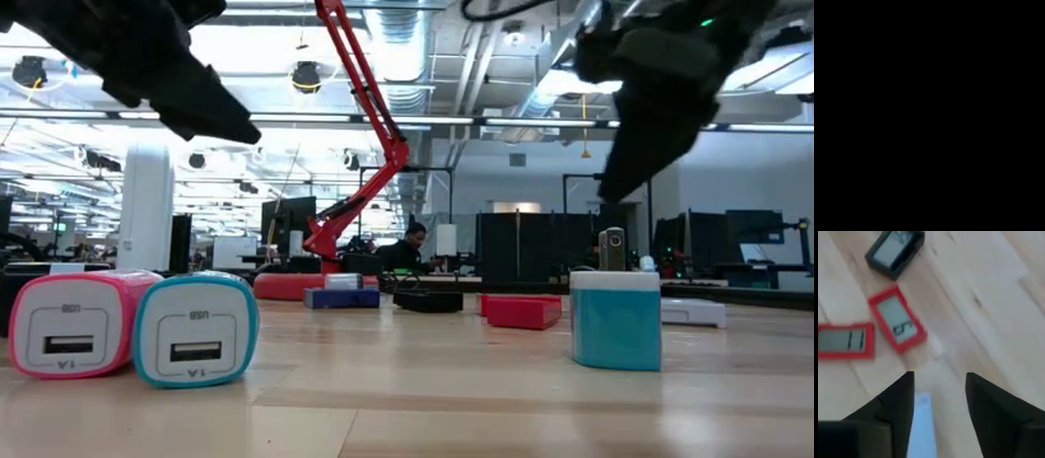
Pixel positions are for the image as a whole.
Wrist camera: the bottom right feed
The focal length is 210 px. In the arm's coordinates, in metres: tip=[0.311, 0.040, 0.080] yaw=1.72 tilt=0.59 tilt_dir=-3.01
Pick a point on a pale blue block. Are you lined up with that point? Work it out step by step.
Pale blue block: pixel (921, 414)
Where the gripper would land: (931, 387)
Error right in the picture ≈ -0.010 m
Error up in the picture ≈ -0.024 m
Picture right, in the arm's axes = (cos(yaw), sin(yaw)) = (cos(1.72), sin(1.72)) = (-0.149, 0.989)
Picture up, in the arm's axes = (-sin(yaw), cos(yaw)) = (-0.989, -0.149)
Move = error right · picture right + error up · picture up = -0.010 · (-0.149, 0.989) + (-0.024) · (-0.989, -0.149) = (0.025, -0.006) m
Goal = tip + move = (0.311, 0.040) + (0.025, -0.006) = (0.336, 0.034) m
Distance to move = √(0.025² + (-0.006)²) = 0.026 m
Lined up (within 0.02 m)? 0.026 ≥ 0.02, so no
